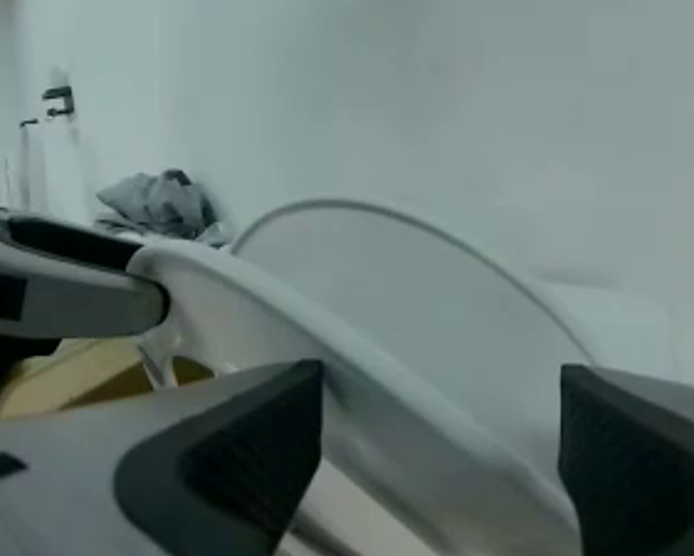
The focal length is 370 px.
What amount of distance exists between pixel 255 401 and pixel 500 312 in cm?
11.2

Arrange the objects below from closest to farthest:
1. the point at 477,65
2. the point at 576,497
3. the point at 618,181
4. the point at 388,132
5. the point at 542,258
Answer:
the point at 576,497
the point at 618,181
the point at 477,65
the point at 542,258
the point at 388,132

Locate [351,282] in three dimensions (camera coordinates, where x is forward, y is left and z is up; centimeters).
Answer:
(21.4, -0.3, -0.3)

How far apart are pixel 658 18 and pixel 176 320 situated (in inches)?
15.89

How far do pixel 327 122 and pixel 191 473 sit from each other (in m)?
0.463

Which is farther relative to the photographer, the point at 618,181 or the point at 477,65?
the point at 477,65

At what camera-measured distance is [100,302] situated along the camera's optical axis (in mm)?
162

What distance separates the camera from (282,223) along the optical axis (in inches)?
9.47

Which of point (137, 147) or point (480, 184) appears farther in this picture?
point (137, 147)

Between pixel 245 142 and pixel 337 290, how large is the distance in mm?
459

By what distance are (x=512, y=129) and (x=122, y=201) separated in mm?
699

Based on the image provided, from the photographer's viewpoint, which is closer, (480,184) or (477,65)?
(477,65)

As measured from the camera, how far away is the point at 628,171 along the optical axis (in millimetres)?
259

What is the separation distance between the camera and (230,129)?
1.976 feet

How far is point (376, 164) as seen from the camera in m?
0.437

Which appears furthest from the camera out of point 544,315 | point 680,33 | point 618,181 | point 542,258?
point 542,258

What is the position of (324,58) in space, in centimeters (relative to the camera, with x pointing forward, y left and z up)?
(42.0, 3.9, 27.2)

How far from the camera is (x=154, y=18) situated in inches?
26.00

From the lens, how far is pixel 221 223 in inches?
28.88

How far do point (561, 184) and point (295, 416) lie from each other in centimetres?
32.4

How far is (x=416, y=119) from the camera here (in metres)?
0.376

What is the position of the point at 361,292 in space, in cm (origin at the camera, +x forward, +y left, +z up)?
(21.1, -0.8, -0.8)

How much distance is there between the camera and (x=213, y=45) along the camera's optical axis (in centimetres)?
55.5
